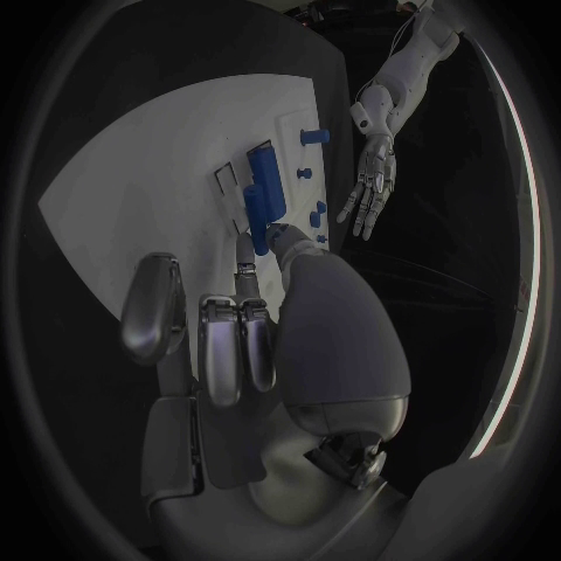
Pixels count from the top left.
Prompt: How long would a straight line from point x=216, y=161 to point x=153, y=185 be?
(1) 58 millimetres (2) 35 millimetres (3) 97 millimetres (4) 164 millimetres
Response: (1) 58 millimetres

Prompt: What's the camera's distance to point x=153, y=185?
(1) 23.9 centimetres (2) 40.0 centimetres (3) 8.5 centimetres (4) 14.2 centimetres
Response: (3) 8.5 centimetres

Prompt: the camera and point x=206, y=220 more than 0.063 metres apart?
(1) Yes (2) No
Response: (1) Yes

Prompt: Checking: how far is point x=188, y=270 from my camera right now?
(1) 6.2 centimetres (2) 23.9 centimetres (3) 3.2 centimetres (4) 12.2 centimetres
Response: (4) 12.2 centimetres

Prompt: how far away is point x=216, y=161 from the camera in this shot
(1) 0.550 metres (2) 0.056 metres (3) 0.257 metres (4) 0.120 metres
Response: (4) 0.120 metres

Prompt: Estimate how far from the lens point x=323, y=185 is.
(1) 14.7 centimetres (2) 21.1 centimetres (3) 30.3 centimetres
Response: (3) 30.3 centimetres

